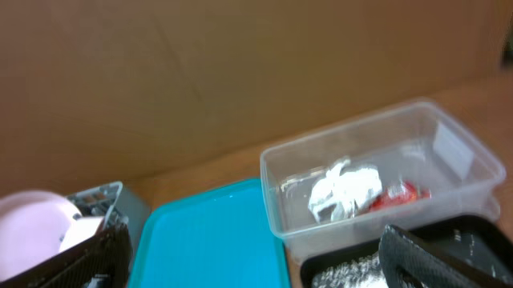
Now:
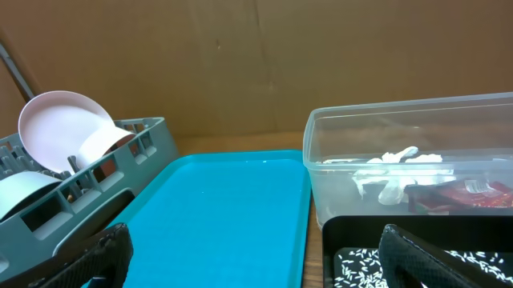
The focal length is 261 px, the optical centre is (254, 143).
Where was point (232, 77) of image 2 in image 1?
[172, 120]
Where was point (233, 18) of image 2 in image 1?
[154, 70]
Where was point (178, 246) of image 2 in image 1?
out of view
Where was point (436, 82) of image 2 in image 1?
[352, 83]
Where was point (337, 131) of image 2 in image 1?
[285, 162]
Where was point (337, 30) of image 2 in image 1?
[258, 61]
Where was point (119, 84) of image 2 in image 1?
[53, 152]
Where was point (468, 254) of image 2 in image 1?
hidden
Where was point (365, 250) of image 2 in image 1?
[331, 273]
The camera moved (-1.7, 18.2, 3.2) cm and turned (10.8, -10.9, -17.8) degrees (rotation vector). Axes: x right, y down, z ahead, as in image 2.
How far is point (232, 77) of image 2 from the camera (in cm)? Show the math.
Same point in image 1: (172, 120)
Lens distortion: small
With the camera's turn undone = (172, 120) rotated by (-10.8, 10.9, 17.8) degrees = (227, 153)
Parallax in y = 153 - 77 = 76 px
Pixels from centre = 153 - 143 = 10 px
Depth = (focal length * move down - pixels from centre * move ahead) / parallax = (261 * 18.2 - 10 * 3.2) / 76 = (4750.2 - 32) / 76 = 4718.2 / 76 = 62.1 cm
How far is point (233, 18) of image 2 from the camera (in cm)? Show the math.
Same point in image 1: (154, 70)
Lens distortion: small
With the camera's turn undone = (154, 70) rotated by (-10.8, 10.9, 17.8) degrees = (227, 105)
Parallax in y = 105 - 18 = 87 px
Pixels from centre = 105 - 143 = -38 px
Depth = (focal length * move down - pixels from centre * move ahead) / parallax = (261 * 18.2 - (-38) * 3.2) / 87 = (4750.2 - (-121.6)) / 87 = 4871.8 / 87 = 56.0 cm
